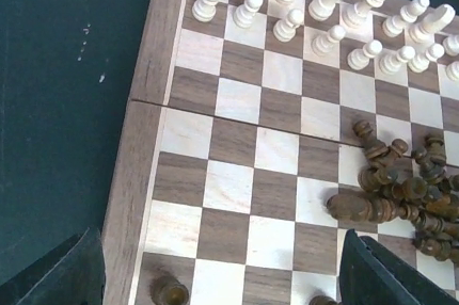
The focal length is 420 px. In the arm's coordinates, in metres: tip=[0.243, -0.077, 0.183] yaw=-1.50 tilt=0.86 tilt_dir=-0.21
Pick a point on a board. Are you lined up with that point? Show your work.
Board: at (244, 115)
Going straight down, the gripper lands at: (141, 267)
Offset right in the image ≈ 0.061 m
Offset up in the image ≈ 0.096 m
Image right, in the arm's axes = (cos(yaw), sin(yaw)) = (cos(-1.50), sin(-1.50)) = (0.071, -0.997)
Image up, in the arm's axes = (-sin(yaw), cos(yaw)) = (0.997, 0.071)
Move = offset right × image right + offset up × image up = 0.061 × (0.071, -0.997) + 0.096 × (0.997, 0.071) = (0.100, -0.054) m
Target = tip + move = (0.243, -0.077) + (0.100, -0.054) = (0.343, -0.131) m
Length of the move = √(0.100² + (-0.054)²) = 0.114 m
Lined up (within 0.02 m)? 0.114 ≥ 0.02, so no
